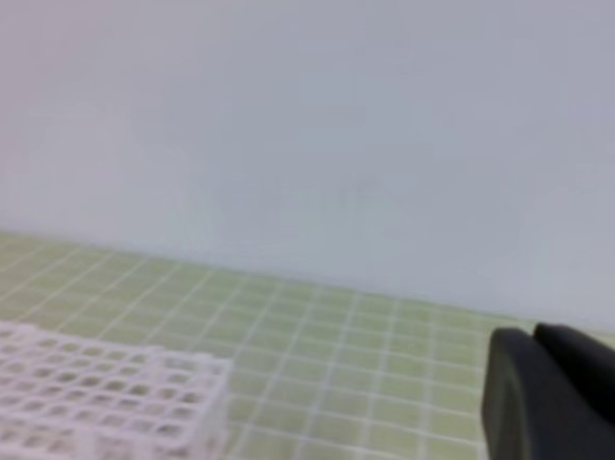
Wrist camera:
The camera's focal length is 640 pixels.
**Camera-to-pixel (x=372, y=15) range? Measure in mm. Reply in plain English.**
Maybe 680 mm.

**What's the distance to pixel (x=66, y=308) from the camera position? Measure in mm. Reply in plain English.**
Depth: 697 mm.

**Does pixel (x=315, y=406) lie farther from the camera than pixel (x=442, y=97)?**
No

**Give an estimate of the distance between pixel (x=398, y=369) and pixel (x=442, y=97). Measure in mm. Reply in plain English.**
Straight line: 292 mm.

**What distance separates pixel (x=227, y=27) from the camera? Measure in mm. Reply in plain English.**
Maybe 723 mm.

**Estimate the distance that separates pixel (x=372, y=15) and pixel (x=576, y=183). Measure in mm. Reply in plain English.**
Looks like 281 mm.

